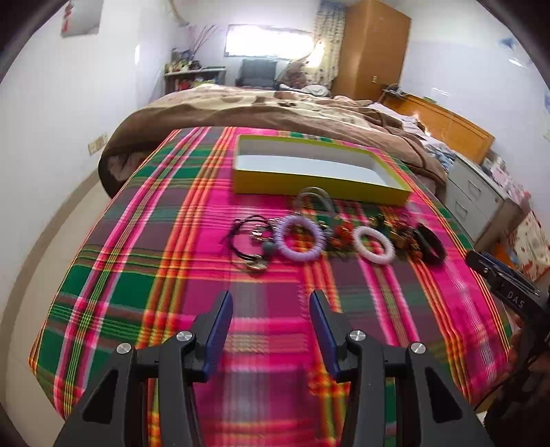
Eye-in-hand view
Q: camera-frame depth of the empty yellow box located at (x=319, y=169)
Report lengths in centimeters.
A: around 35 cm
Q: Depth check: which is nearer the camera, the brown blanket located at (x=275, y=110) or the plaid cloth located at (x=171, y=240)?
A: the plaid cloth
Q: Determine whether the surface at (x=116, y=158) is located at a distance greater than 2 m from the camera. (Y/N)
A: N
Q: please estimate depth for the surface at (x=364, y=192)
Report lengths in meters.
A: around 0.28 m
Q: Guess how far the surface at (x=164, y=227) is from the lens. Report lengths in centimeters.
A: around 21 cm
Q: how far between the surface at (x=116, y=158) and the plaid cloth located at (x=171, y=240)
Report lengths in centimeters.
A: around 86 cm
